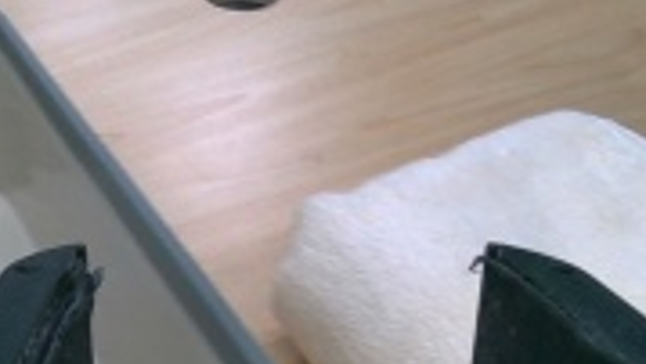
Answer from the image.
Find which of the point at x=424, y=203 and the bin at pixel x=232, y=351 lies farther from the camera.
The point at x=424, y=203

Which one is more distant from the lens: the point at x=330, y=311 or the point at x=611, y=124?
The point at x=611, y=124

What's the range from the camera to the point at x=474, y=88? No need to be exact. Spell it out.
Forty-four centimetres

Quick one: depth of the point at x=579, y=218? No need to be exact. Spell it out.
Twenty-nine centimetres

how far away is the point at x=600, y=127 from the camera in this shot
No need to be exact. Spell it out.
Thirty-three centimetres

